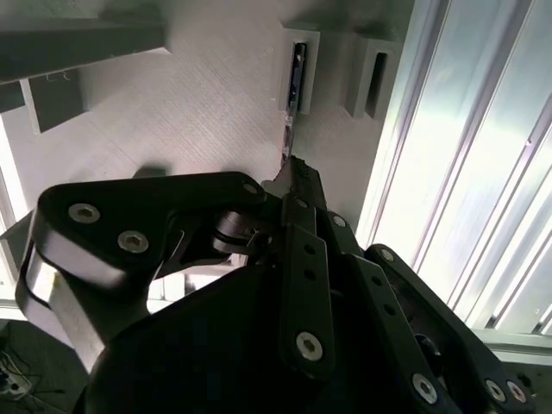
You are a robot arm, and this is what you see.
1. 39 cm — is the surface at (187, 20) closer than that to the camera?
yep
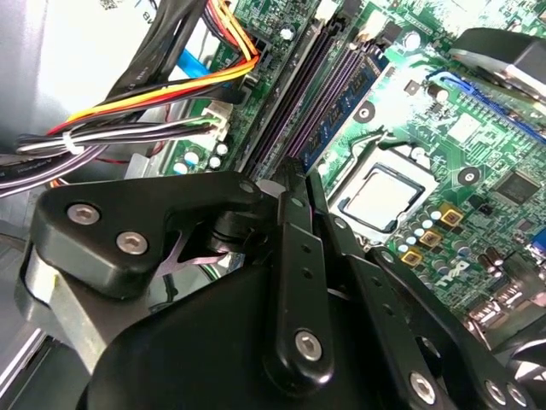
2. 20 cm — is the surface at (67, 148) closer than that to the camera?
yep
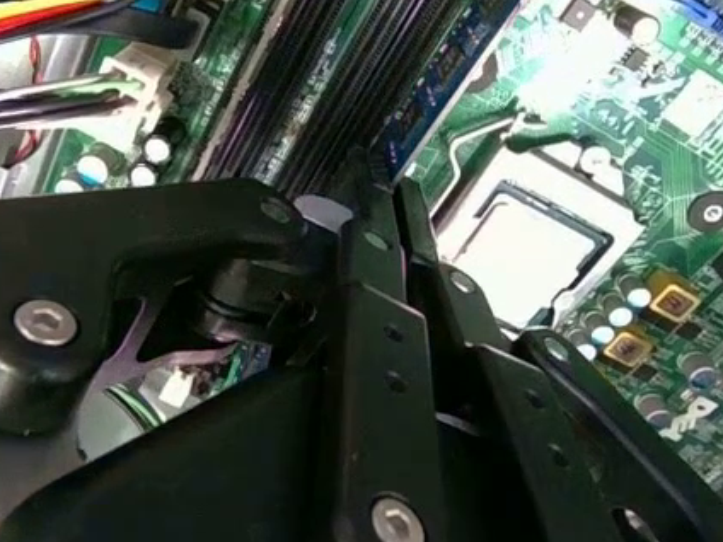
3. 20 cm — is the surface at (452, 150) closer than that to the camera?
yep
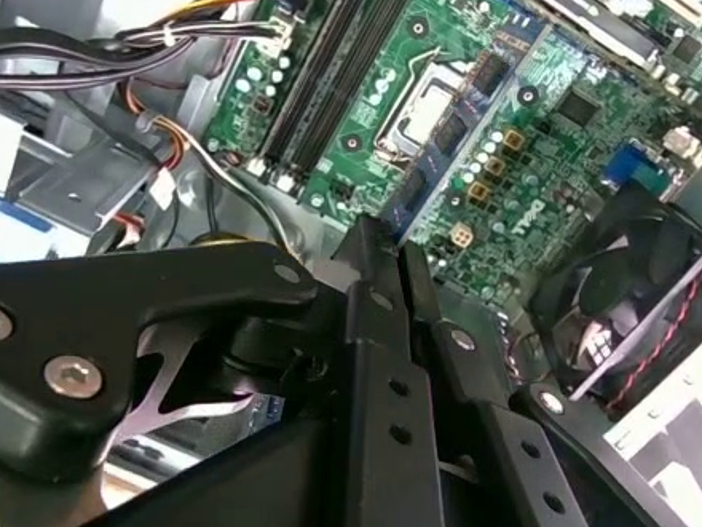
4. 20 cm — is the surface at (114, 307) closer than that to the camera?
yep
